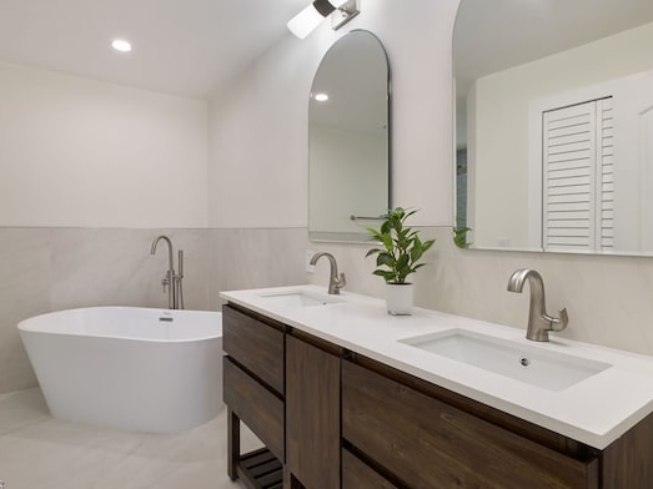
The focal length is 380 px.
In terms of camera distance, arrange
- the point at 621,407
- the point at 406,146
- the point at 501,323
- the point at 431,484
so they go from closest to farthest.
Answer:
the point at 621,407, the point at 431,484, the point at 501,323, the point at 406,146

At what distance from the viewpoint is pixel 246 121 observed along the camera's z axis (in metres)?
2.76

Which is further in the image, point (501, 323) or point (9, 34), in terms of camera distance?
point (9, 34)

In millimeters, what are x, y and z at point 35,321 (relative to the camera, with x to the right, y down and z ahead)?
(-1939, 509, 2473)

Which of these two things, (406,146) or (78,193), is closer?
(406,146)

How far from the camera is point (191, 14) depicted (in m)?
2.03

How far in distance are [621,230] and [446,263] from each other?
1.71 feet

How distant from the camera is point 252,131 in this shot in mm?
2673

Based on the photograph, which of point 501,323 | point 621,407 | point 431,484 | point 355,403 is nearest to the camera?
point 621,407

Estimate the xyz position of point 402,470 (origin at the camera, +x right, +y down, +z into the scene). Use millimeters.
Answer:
(165, 496, 844)

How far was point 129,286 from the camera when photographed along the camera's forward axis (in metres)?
3.14

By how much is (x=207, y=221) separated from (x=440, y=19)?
269cm

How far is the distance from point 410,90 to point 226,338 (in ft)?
4.33

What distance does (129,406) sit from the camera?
7.19 feet

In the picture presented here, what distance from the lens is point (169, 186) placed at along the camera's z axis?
330cm

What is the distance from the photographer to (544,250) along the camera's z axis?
1088mm

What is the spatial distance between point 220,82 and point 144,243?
149 centimetres

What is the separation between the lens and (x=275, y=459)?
187cm

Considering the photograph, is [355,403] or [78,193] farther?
[78,193]

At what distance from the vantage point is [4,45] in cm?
237

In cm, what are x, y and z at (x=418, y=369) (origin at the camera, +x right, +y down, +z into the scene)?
(19, 26, 79)

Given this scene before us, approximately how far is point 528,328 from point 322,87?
1542 millimetres

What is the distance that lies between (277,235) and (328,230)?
523 mm
